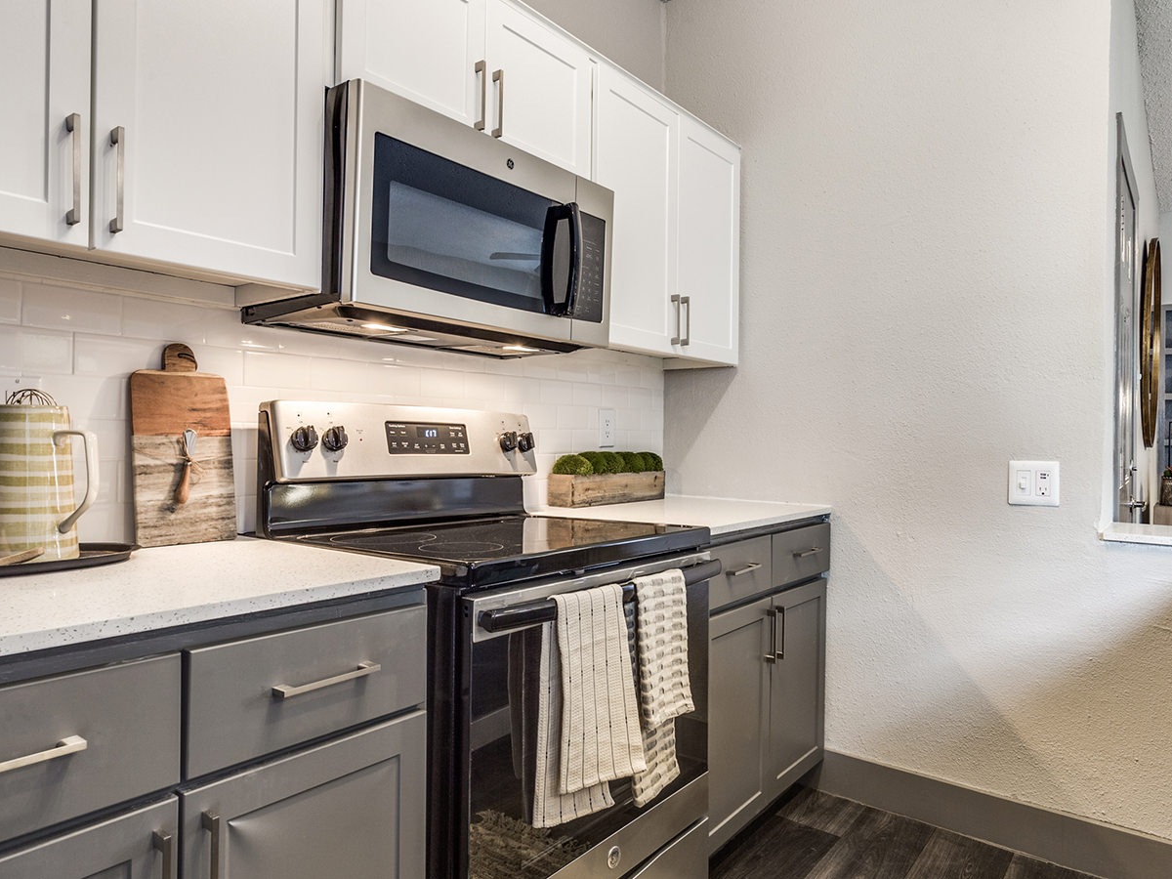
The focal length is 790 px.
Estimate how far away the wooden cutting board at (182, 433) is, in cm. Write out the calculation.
Endpoints: (176, 342), (185, 544)
Physical size ≈ 39.6 cm
Size in pixels = √((185 - 176)² + (544 - 342)²) = 202 px
Distance from the camera = focal length · physical size / size in pixels = 790 · 39.6 / 202 = 154.9 cm
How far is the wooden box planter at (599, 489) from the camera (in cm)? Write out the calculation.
Endpoints: (547, 491), (665, 488)
Physical size ≈ 36.7 cm
Size in pixels = √((665 - 547)² + (491 - 488)²) = 118 px
Distance from the camera = focal length · physical size / size in pixels = 790 · 36.7 / 118 = 245.7 cm
